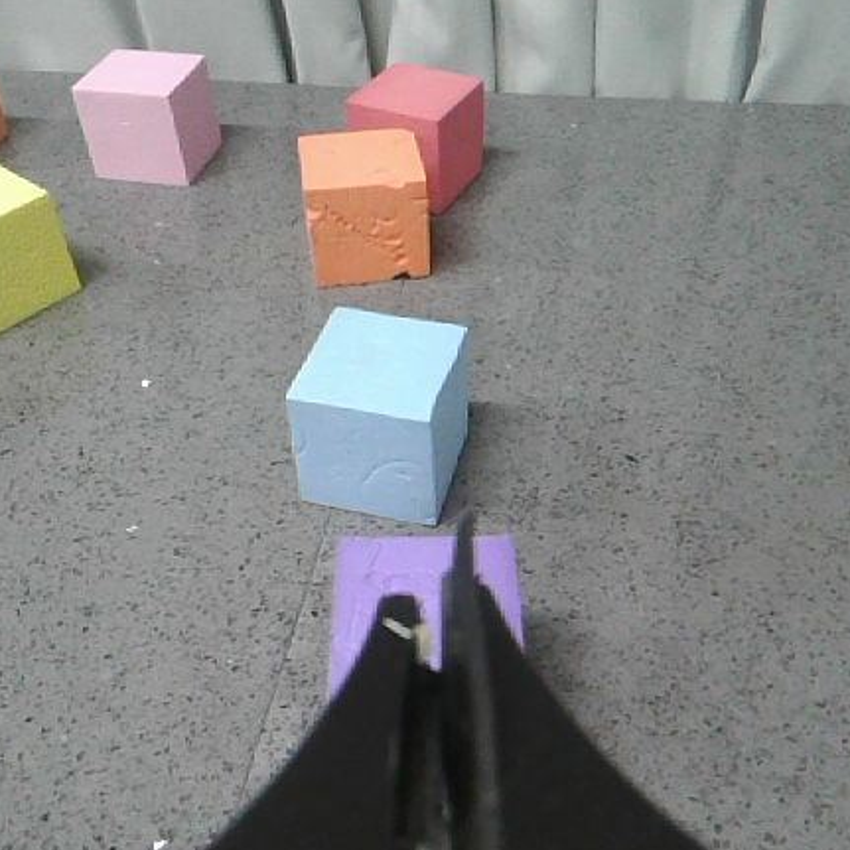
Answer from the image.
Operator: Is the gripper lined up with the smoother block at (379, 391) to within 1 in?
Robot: Nope
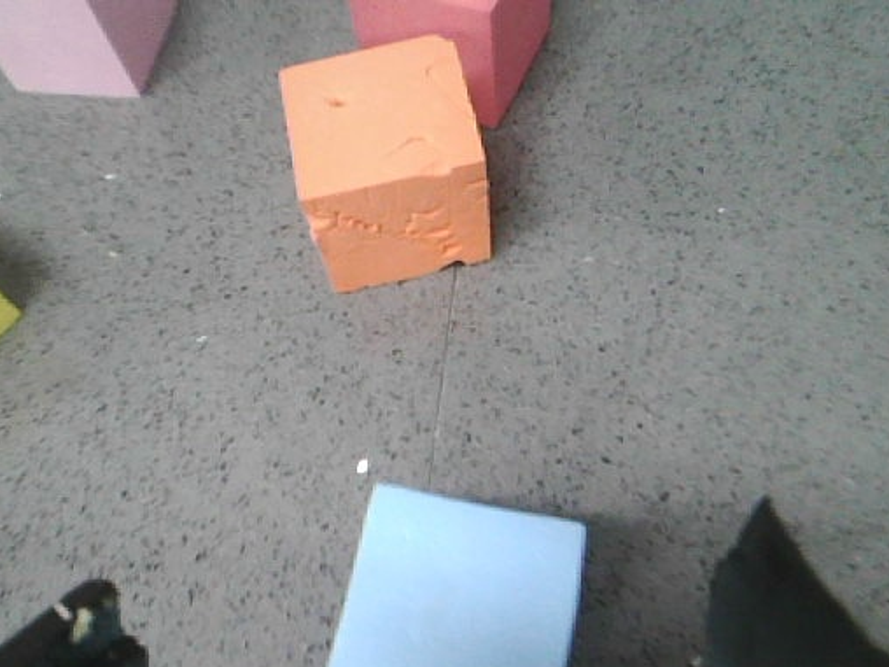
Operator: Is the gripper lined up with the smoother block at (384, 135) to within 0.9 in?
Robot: Nope
